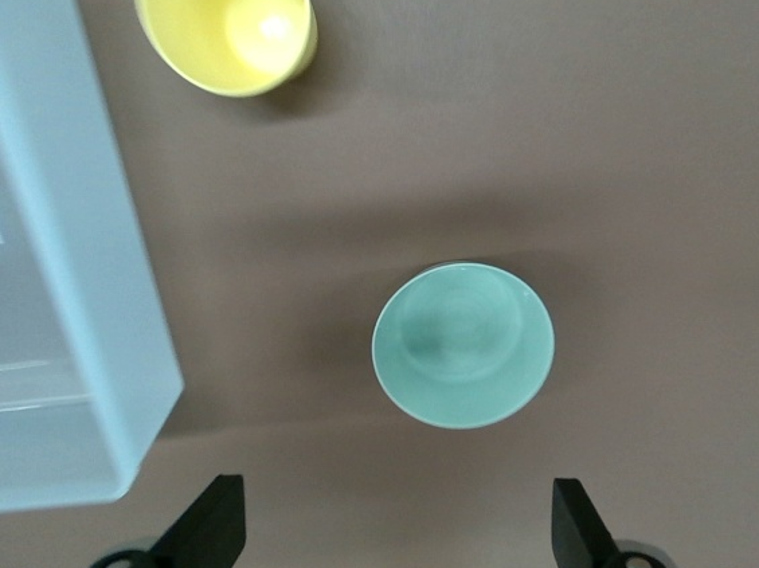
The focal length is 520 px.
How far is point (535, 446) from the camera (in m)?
0.423
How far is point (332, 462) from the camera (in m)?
0.419
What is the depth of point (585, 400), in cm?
41.1
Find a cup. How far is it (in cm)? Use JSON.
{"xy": [464, 337], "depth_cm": 38.7}
